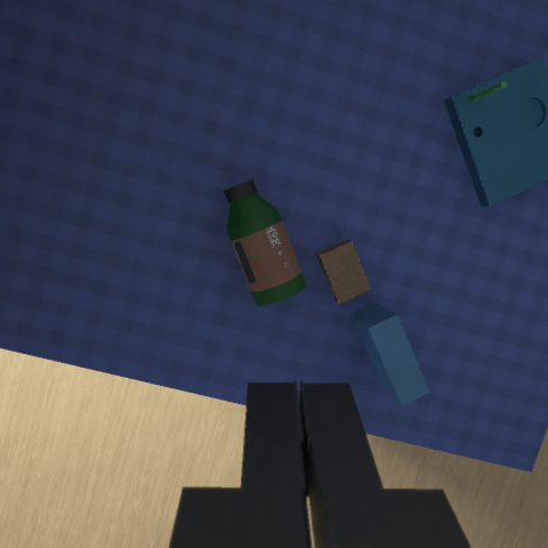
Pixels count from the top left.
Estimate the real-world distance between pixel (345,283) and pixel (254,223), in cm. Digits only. 12.1
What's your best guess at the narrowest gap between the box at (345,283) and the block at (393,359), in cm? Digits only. 1.9
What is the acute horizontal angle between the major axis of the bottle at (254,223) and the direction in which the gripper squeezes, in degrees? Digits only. 68
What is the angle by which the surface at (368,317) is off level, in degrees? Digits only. 90
